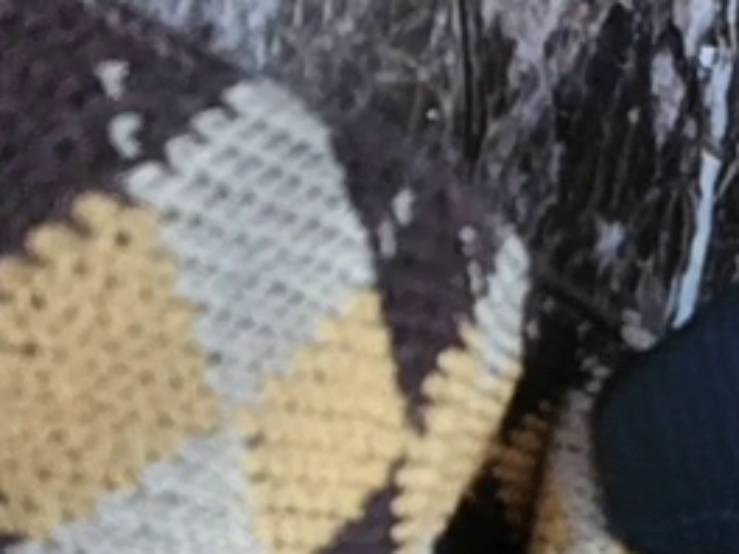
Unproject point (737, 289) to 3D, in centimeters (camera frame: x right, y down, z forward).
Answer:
(2.8, 0.1, 7.0)

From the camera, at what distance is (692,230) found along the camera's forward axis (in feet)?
0.39

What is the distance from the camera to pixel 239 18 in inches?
2.64

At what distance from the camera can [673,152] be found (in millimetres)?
112

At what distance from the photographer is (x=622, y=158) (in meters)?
0.10

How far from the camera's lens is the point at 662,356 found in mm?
73

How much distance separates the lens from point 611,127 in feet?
0.33

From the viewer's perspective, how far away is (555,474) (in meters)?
0.08

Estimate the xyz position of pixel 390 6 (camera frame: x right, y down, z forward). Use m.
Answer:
(0.001, -0.022, 0.077)

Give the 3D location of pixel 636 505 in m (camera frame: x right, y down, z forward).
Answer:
(0.021, 0.018, 0.073)

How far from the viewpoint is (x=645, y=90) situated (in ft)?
0.35

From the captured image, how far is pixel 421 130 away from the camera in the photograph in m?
0.08
